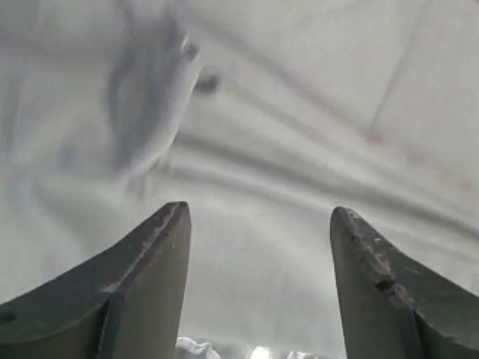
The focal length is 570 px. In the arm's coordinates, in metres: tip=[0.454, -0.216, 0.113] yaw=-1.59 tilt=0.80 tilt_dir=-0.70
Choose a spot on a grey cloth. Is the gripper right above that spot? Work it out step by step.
Grey cloth: at (238, 42)
Going straight down, the gripper lands at: (126, 137)
Error right in the image: about 0.052 m
Error up in the image: about 0.036 m
Image right, in the arm's axes = (cos(yaw), sin(yaw)) = (cos(-1.59), sin(-1.59)) = (-0.019, -1.000)
Image up, in the arm's axes = (-sin(yaw), cos(yaw)) = (1.000, -0.019)
Move = error right * image right + error up * image up = 0.052 * (-0.019, -1.000) + 0.036 * (1.000, -0.019) = (0.035, -0.053) m
Goal = tip + move = (0.454, -0.216) + (0.035, -0.053) = (0.489, -0.269) m
Distance to move = sqrt(0.035^2 + (-0.053)^2) = 0.064 m
Lined up (within 0.02 m)? 0.064 >= 0.02, so no
